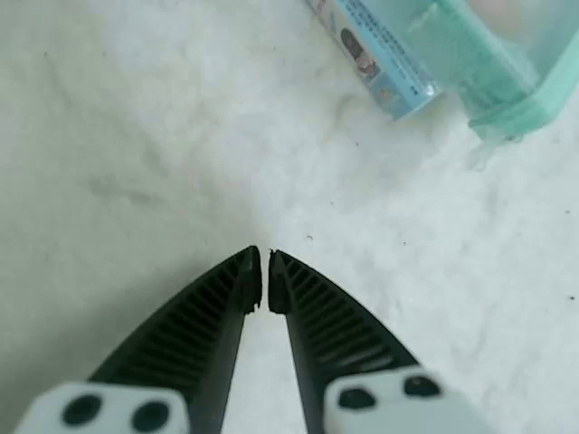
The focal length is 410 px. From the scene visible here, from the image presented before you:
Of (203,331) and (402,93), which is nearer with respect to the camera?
(203,331)

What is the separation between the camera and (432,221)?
0.145 m

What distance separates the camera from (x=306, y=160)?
5.57 inches

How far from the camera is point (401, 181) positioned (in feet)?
0.477

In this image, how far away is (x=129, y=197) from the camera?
13.3cm

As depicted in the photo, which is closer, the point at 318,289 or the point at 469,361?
the point at 318,289

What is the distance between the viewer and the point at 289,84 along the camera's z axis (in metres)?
0.143

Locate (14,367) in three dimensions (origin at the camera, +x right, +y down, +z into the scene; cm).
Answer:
(-8.4, 4.5, 12.1)

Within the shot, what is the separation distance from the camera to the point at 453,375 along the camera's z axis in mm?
140

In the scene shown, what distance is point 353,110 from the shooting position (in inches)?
5.73

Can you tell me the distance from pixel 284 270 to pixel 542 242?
0.098 meters

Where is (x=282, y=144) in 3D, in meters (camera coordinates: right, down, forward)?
(-0.005, -0.025, 0.141)

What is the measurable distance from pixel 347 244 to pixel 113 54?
10.1cm

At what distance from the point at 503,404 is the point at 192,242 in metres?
0.121

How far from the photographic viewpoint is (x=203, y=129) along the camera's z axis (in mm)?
138

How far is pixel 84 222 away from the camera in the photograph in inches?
5.11

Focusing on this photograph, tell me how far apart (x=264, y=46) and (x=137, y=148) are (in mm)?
56

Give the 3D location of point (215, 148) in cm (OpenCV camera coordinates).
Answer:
(-2.8, -2.3, 13.8)

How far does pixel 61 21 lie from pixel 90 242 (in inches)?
2.93

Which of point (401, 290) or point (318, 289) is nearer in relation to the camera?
point (318, 289)

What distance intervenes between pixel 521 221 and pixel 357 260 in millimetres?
63
